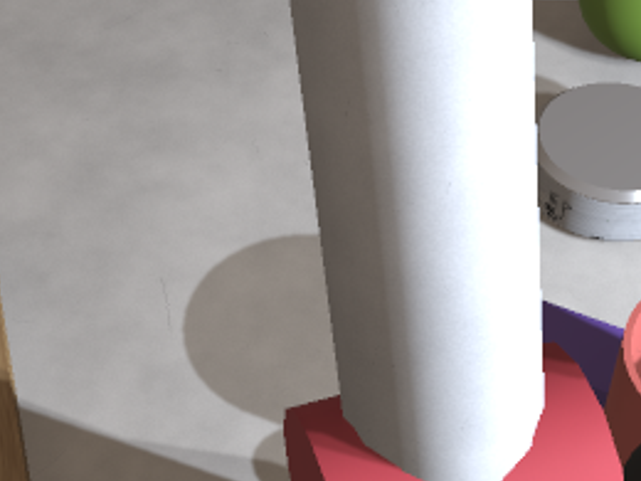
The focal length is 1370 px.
which of the point at 341,415 and the can at 615,161 does the camera see from farther away
Format: JSON
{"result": "can at 615,161"}
What distance separates the point at 343,122 from the camera (inches)? Format: JSON
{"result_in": 11.9}
How far does the point at 341,70 lie from the point of view of this shot (inches)? Format: JSON
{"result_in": 11.7}
The point at 467,238 is how far from the camera (inches)? Format: JSON
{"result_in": 12.2}
How far is the point at 634,28 from me, looking through this camera (inches)? Format: JSON
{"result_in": 28.2}
